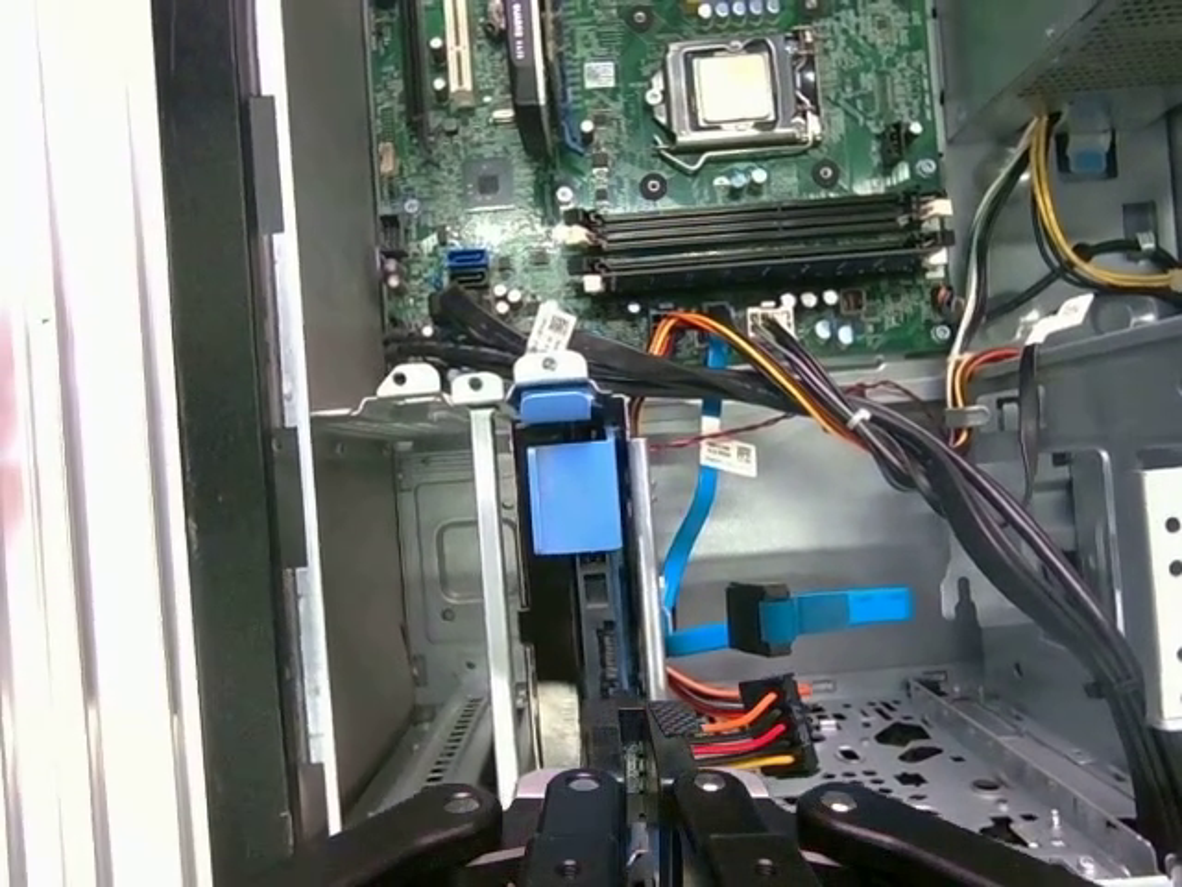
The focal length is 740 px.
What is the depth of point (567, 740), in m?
0.18
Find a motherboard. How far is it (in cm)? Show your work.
Position in the image: (625, 161)
Opposite edges: (377, 178), (940, 178)
Apparent size = 940 - 377 = 563 px
Real size ~ 24.4 cm
Distance = focal length * real size / apparent size = 740 * 24.4 / 563 = 32.1 cm
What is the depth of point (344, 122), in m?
0.28
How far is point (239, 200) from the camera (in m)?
0.16
